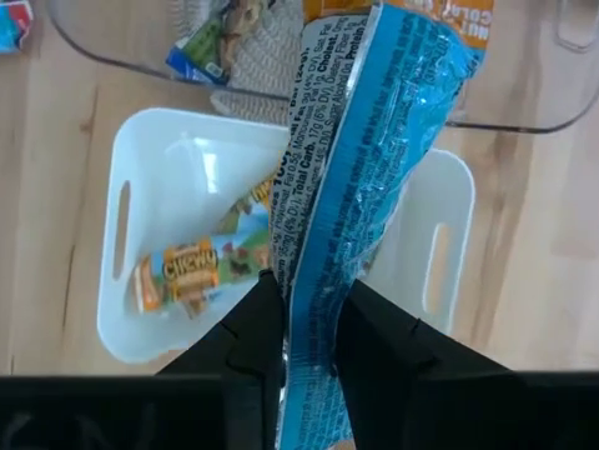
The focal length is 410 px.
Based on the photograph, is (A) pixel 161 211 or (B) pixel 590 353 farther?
(B) pixel 590 353

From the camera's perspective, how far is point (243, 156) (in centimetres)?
28.0

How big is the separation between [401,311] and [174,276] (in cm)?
19.2

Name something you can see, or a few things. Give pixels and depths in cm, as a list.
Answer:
- blue granola bar (347, 163): 8.7 cm
- white tray (122, 300): 23.2 cm

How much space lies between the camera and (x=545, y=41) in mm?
306

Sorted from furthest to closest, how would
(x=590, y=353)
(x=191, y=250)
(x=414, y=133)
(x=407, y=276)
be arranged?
(x=590, y=353), (x=407, y=276), (x=191, y=250), (x=414, y=133)

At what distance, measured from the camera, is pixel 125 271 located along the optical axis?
9.27 inches

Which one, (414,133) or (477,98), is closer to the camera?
(414,133)

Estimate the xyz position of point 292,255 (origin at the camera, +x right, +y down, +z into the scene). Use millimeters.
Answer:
(-2, 7, 92)

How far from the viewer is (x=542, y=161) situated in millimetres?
318

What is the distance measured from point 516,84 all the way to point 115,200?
0.948ft

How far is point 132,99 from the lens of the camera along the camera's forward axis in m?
0.273

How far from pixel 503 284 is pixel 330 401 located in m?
0.273

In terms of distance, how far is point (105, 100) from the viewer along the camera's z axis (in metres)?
0.271

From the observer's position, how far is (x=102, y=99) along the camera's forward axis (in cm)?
27.0

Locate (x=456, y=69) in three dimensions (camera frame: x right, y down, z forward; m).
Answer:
(0.033, -0.033, 0.087)

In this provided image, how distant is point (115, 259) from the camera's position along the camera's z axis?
22.2cm

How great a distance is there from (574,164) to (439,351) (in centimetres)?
32.3
